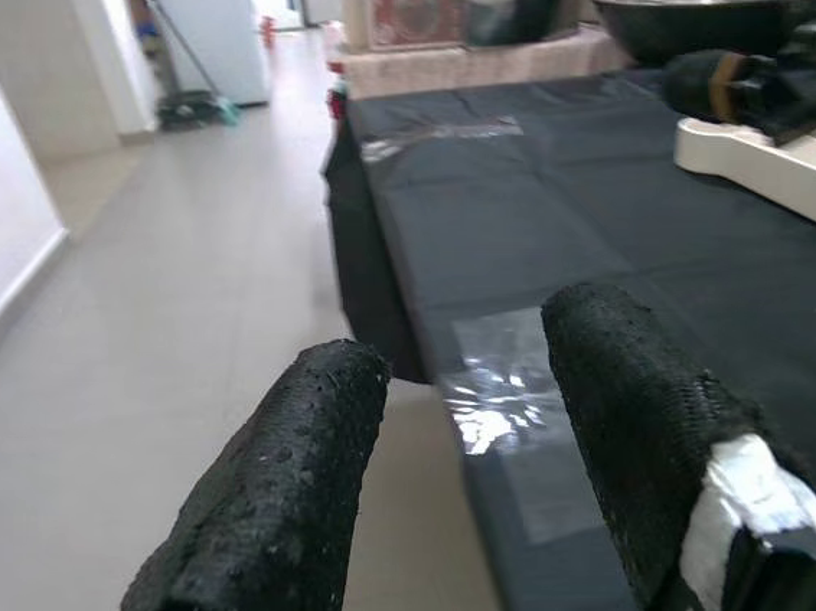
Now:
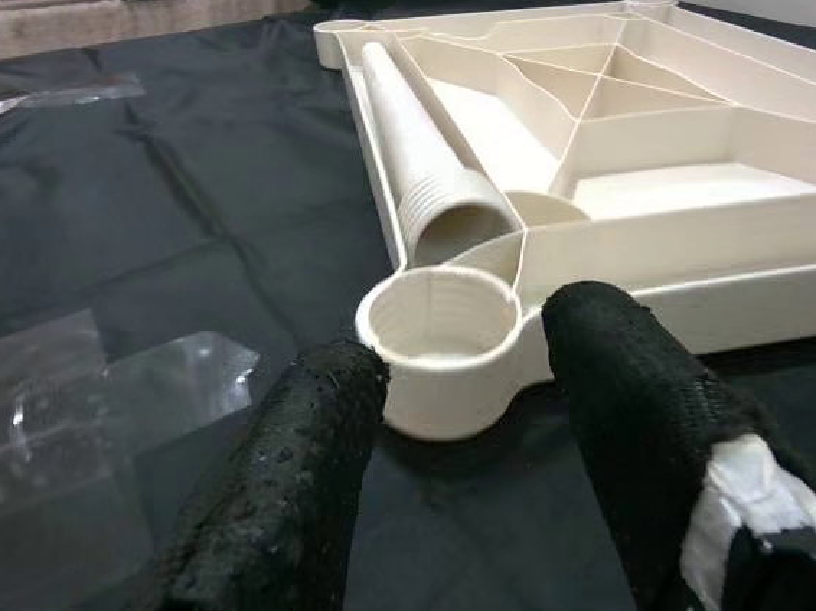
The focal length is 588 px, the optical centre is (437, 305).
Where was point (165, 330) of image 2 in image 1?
hidden
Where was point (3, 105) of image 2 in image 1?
[418, 134]
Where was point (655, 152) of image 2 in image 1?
out of view
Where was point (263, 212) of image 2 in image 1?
[666, 250]
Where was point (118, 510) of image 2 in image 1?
hidden
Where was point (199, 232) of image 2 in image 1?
[616, 259]
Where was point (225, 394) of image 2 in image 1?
hidden
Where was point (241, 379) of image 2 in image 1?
hidden
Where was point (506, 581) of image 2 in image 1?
out of view
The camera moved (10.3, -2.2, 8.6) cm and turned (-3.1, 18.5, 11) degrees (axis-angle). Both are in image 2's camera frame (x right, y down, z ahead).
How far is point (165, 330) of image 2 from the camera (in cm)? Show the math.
Match in image 1: hidden, so can't triangulate
Estimated depth: about 23.8 cm
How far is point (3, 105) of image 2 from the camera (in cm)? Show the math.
Match in image 1: (418, 134)
Lens distortion: small
Without the rotation = (418, 134) rotated by (3.1, -18.5, -11) degrees = (178, 111)
Parallax in x = 178 - 3 = 175 px
Pixels from centre = 178 - 437 = -259 px
Depth = (focal length * move right - pixels from centre * move ahead) / parallax = (588 * 10.3 - (-259) * 8.6) / 175 = (6056.4 - (-2227.4)) / 175 = 8283.8 / 175 = 47.3 cm
